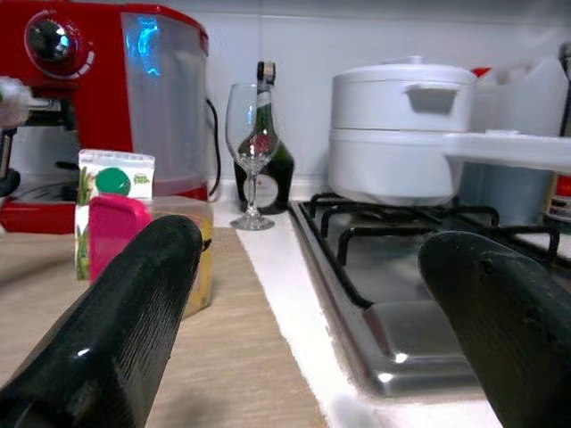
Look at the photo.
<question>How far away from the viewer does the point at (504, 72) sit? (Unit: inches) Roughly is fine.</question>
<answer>22in.</answer>
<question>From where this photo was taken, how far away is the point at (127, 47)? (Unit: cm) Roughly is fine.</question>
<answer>42cm.</answer>
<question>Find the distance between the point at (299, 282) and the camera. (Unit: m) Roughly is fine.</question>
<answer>0.34m.</answer>
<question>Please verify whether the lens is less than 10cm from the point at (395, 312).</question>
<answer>No.</answer>
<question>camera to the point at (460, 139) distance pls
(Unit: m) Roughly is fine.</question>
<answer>0.42m.</answer>
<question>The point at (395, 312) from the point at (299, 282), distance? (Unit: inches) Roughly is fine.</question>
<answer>4in.</answer>
